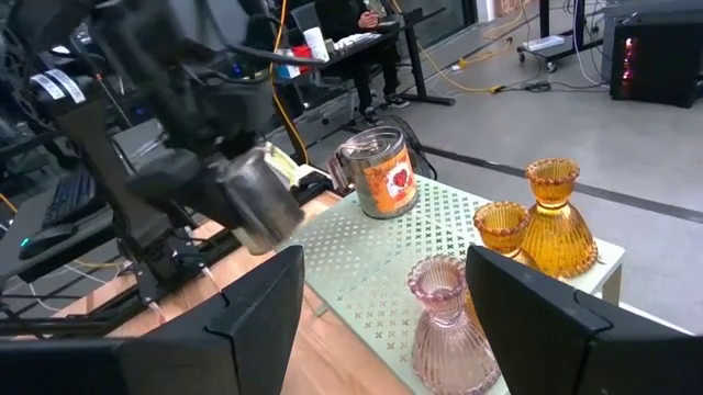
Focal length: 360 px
Distance of point (x=393, y=215) from the lens? [millimetres] A rough figure will do.

440 mm

From the camera's viewpoint, is point (x=606, y=303) closer in than point (x=549, y=262)? Yes or no?

yes

From this vantage point, how far off is point (x=533, y=101)? [millimetres] A rough figure will do.

2717 mm

Find the distance between point (x=503, y=191) and the camera. [millimetres] A rough figure will do.

1940 mm

